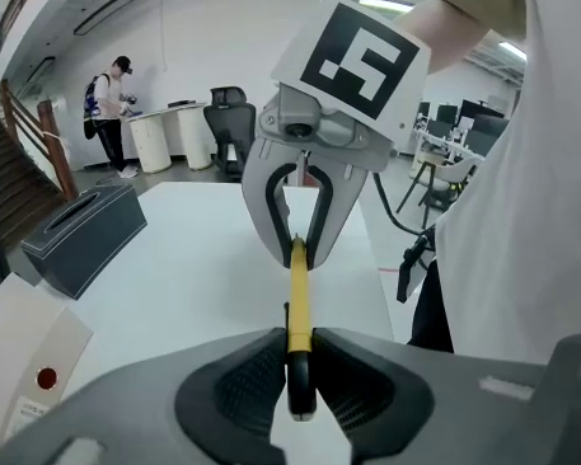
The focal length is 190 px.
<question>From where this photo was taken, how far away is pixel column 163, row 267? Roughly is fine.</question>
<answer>Roughly 0.3 m</answer>
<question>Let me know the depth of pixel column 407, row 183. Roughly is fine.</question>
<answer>Roughly 2.4 m</answer>
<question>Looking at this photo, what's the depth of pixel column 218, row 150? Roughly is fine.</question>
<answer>Roughly 1.8 m</answer>
